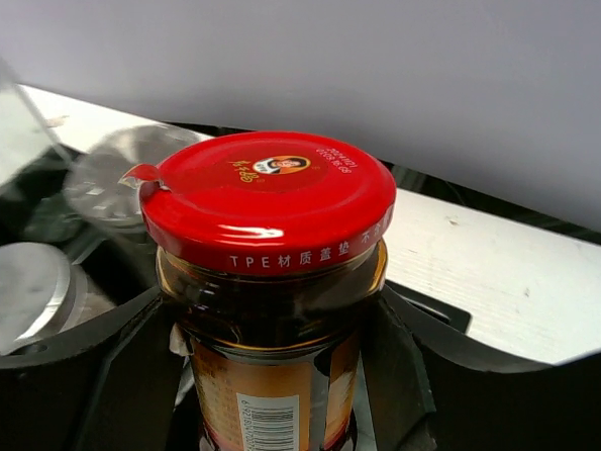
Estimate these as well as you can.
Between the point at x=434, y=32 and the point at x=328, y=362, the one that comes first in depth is the point at x=328, y=362.
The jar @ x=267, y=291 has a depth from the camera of 8.7cm.
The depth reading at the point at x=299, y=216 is 8.2cm.
